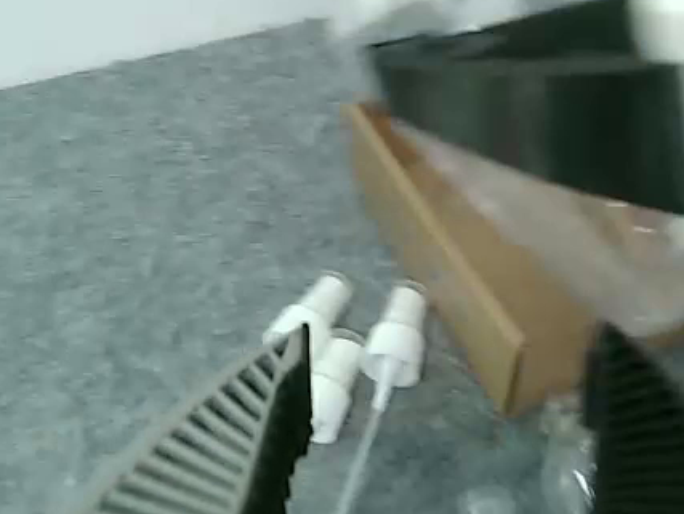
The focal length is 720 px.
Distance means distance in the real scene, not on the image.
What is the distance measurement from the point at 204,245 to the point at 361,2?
0.19 m

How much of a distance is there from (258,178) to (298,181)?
20mm

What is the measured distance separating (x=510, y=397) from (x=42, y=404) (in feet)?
0.57

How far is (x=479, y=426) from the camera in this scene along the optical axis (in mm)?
257

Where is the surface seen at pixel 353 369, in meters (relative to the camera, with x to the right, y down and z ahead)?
(0.004, 0.041, 0.267)

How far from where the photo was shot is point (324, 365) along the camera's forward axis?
0.864ft

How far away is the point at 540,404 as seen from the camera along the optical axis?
10.14 inches

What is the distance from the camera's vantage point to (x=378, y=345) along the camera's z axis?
264 mm

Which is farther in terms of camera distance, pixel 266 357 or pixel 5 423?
pixel 5 423

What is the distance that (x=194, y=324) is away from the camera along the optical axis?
29.6 cm

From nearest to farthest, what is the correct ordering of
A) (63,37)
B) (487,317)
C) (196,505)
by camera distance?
(196,505) → (487,317) → (63,37)

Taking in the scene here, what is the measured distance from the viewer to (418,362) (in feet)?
0.87

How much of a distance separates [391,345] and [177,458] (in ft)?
0.57

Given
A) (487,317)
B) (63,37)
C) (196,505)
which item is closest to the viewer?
(196,505)

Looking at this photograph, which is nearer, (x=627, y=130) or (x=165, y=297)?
(x=627, y=130)

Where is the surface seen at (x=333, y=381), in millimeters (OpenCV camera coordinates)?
(-3, 44, 257)

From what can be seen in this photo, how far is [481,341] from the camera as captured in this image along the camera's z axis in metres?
0.25

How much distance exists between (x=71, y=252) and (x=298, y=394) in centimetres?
24.3

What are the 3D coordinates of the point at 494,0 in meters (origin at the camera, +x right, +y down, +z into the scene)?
(0.031, -0.052, 0.144)

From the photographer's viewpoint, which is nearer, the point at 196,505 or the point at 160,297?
the point at 196,505

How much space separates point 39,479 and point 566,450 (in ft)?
0.60

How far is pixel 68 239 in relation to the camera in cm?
33.5

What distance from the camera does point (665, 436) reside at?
9.4 cm
